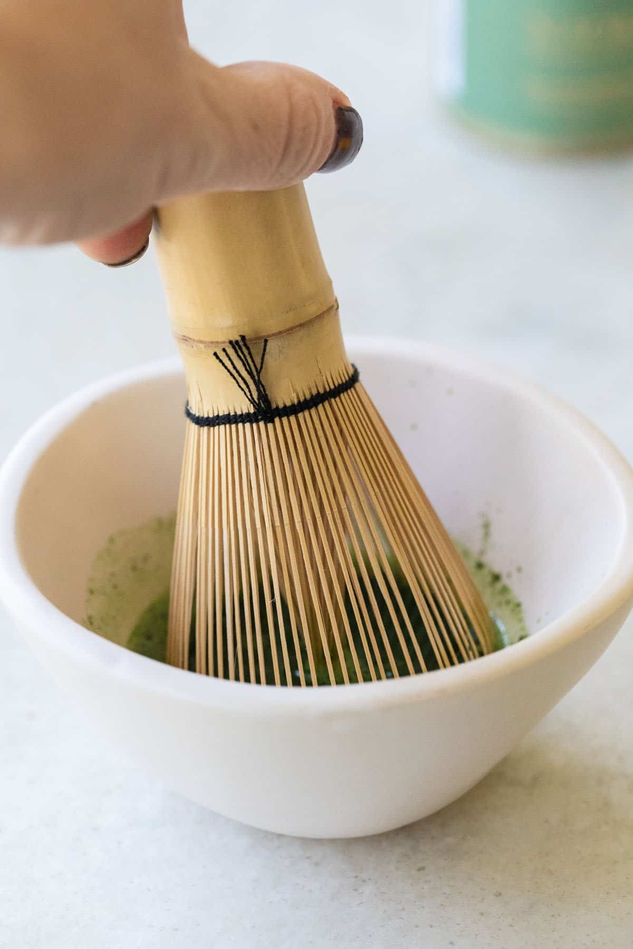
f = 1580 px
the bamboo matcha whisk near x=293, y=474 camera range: 0.268 m
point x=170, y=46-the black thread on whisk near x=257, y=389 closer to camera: point x=170, y=46
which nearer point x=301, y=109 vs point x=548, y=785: point x=301, y=109
